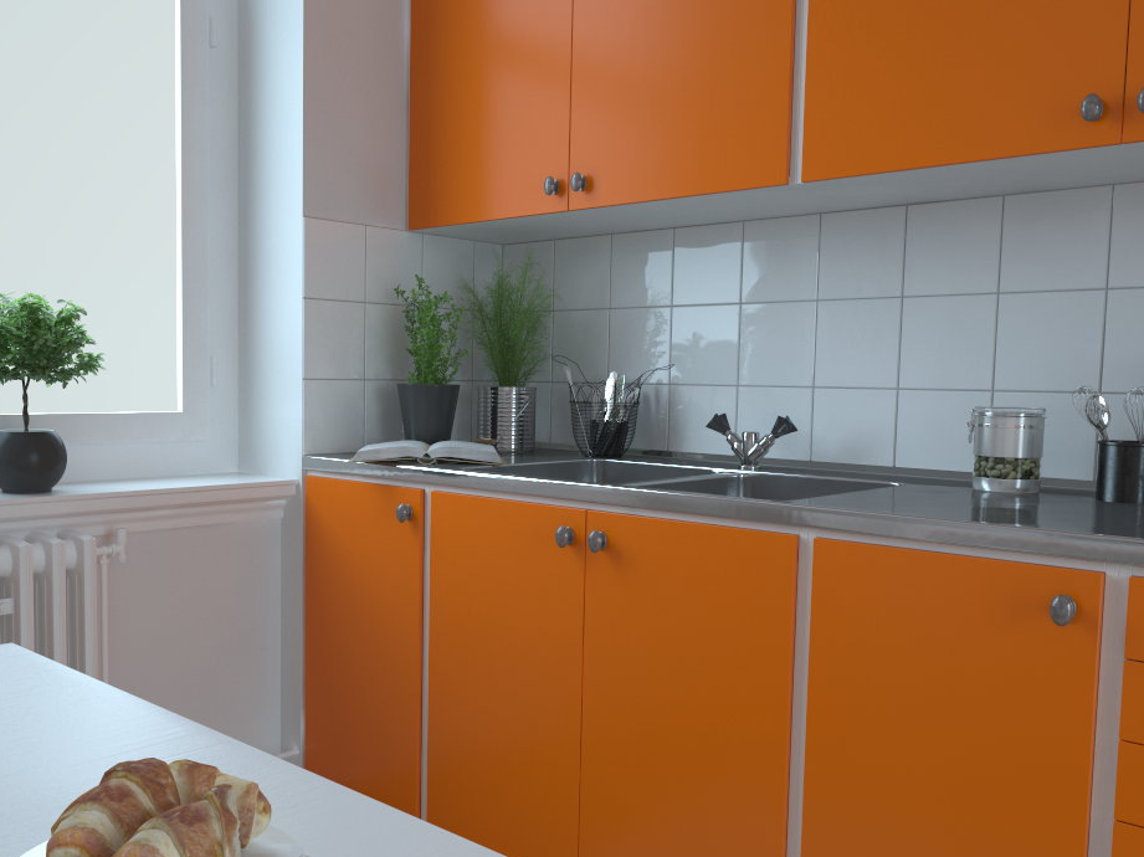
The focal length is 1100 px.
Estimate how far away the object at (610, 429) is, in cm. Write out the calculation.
Opposite edges: (614, 402), (614, 458)
Real size ≈ 13.4 cm
Size in pixels = 458 − 402 = 56 px
Depth = focal length × real size / size in pixels = 1100 × 13.4 / 56 = 263.2 cm
